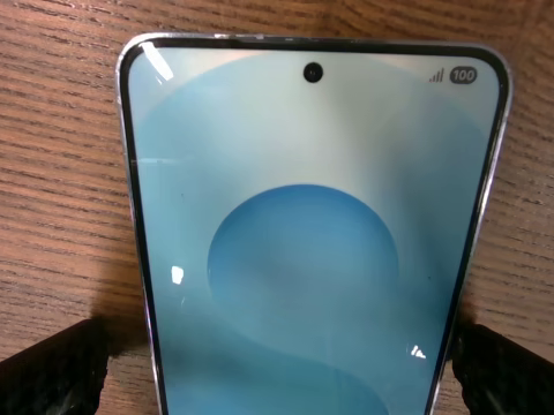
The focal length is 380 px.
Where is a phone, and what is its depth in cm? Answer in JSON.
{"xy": [313, 143], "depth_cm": 7.5}
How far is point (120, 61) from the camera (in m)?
0.07
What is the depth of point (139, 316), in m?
0.09
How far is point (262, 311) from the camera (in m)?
0.09
